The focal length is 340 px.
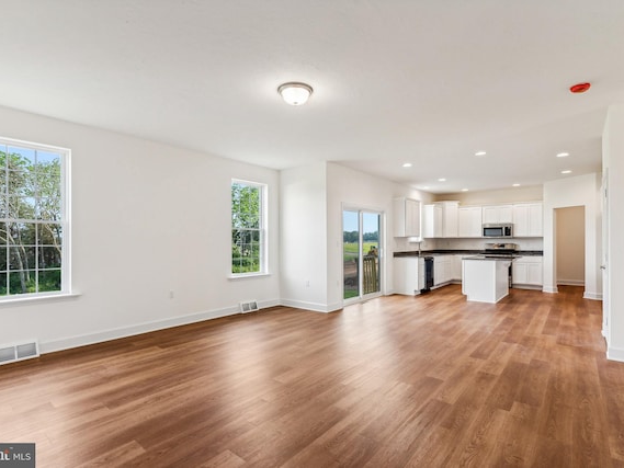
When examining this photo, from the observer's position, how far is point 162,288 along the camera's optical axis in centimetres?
493

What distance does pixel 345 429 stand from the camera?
89.9 inches

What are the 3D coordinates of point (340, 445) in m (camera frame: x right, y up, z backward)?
(0.18, -1.32, -2.10)

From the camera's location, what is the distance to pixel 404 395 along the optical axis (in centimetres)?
278

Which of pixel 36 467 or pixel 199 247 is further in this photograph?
pixel 199 247

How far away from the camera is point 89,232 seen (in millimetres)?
4182

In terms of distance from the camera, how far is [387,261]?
7.90m

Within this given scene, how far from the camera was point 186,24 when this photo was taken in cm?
220

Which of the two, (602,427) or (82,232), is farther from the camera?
(82,232)

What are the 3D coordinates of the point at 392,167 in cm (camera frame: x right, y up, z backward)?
(157, 131, -660)

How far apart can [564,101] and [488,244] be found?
22.8 feet

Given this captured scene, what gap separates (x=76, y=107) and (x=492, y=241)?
993 centimetres

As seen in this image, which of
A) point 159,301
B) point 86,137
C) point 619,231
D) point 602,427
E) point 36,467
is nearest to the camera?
point 36,467

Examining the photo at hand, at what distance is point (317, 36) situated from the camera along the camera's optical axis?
92.0 inches

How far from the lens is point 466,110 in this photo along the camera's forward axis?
3661 millimetres

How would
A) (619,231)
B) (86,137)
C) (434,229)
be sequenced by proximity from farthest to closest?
1. (434,229)
2. (86,137)
3. (619,231)

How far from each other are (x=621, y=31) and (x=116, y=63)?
3658 mm

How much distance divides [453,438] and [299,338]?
2489mm

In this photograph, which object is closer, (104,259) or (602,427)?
(602,427)

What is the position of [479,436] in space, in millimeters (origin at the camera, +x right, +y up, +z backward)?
(1092, -1321, -2195)

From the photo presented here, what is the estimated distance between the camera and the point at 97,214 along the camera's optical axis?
167 inches

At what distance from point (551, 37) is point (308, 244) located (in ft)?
15.1

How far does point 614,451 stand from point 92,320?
5.08m
